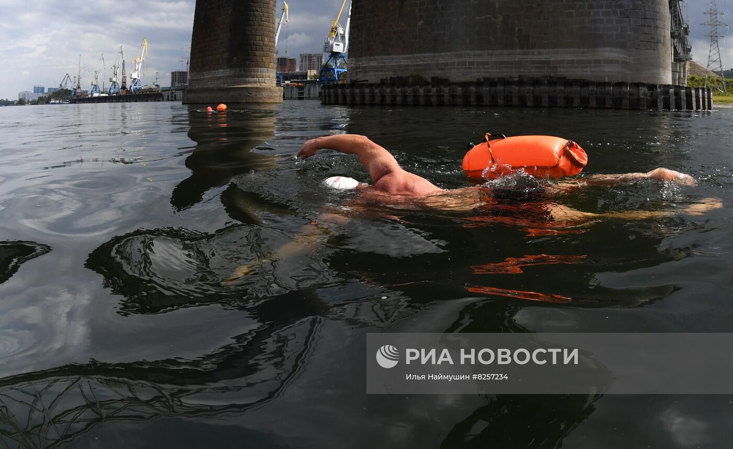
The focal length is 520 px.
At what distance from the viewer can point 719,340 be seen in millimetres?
1854

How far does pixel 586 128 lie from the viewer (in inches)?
467

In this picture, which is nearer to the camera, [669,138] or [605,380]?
[605,380]

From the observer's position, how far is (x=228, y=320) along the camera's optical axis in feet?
7.03

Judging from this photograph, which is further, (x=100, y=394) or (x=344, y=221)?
(x=344, y=221)

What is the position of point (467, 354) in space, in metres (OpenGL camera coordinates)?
(0.34, -0.44, -1.78)

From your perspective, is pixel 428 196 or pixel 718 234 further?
pixel 428 196

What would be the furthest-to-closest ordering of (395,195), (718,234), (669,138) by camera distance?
(669,138) > (395,195) > (718,234)

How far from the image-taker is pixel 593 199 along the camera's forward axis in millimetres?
4254

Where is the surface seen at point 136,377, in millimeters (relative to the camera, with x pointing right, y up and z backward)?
(-765, -510, -1733)

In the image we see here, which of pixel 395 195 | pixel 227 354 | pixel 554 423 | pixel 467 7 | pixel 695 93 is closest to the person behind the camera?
pixel 554 423

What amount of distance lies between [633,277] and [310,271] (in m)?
1.55

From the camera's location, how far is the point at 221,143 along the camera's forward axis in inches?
360

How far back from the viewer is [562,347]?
178 centimetres

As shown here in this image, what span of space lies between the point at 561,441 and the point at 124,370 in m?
1.40

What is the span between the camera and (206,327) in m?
2.09

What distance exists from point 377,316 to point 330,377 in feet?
1.42

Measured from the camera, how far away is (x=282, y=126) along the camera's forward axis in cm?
1338

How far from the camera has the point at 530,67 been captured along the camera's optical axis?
77.5ft

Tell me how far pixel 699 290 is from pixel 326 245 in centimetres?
187

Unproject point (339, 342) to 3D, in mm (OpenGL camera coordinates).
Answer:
(-101, -434, -1913)

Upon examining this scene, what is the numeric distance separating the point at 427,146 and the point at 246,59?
94.9 ft

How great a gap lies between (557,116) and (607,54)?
8.55 meters
